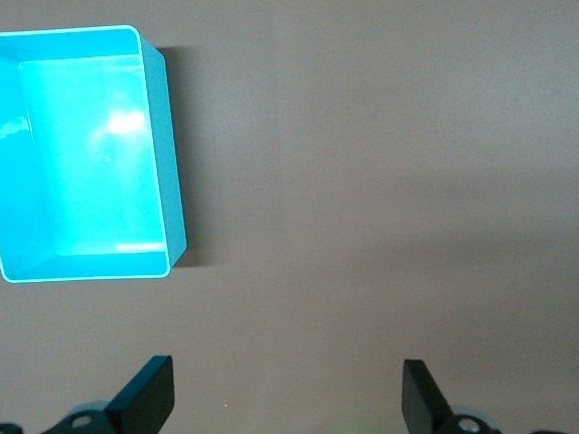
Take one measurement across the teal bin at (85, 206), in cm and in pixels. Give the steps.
Real size ≈ 32.4 cm
Edges: (77, 30), (89, 278)
Apparent size = √((89 − 77)² + (278 − 30)²) = 248 px
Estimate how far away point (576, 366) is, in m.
0.663
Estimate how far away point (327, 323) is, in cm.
65.3
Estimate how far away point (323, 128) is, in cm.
58.2
